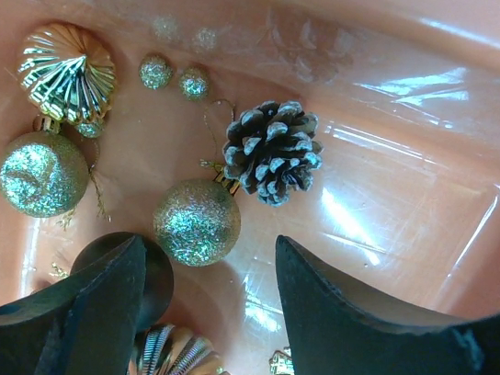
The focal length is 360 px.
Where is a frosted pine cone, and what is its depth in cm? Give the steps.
Location: (271, 151)
Endpoints: (245, 191), (303, 108)
Size in pixels = sqrt((303 - 245)^2 + (191 - 108)^2) = 101 px
Actual size: about 3.8 cm
Depth = focal length * actual size / size in pixels = 360 * 3.8 / 101 = 13.5 cm
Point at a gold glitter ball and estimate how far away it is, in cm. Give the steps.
Location: (197, 222)
Endpoints: (197, 178), (197, 266)
Size in pixels = 266 - 178 = 88 px
Actual size: about 3.5 cm
Depth = focal length * actual size / size in pixels = 360 * 3.5 / 88 = 14.3 cm
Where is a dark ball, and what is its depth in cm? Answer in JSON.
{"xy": [158, 272], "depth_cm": 15.5}
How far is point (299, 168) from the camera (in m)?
0.13
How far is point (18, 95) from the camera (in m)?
0.15
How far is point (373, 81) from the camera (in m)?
0.15
